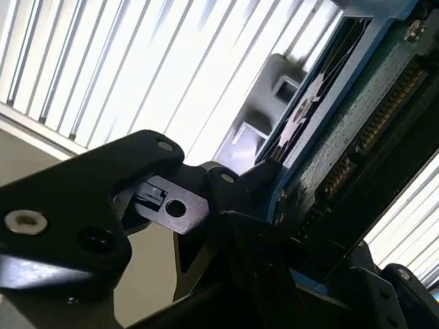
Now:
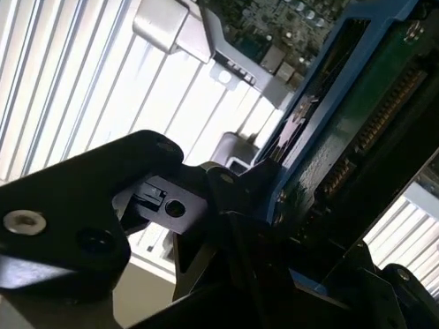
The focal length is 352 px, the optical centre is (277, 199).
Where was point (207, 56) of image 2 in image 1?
out of view
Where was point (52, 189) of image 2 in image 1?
on the gripper
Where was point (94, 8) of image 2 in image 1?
out of view
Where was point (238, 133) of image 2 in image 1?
[286, 56]
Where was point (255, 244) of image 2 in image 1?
on the gripper
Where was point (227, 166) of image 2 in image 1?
[277, 87]
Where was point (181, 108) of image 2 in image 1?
[223, 25]
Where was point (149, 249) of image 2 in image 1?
hidden
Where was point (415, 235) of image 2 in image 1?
out of view
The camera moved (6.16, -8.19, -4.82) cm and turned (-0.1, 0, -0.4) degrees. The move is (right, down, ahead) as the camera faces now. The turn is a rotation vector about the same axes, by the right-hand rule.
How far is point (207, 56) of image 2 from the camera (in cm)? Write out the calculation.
In image 1: out of view, so can't triangulate
Estimated depth ≈ 25.6 cm
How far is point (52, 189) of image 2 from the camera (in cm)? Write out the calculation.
In image 1: it moves with the camera, so can't triangulate
Estimated depth ≈ 7.6 cm
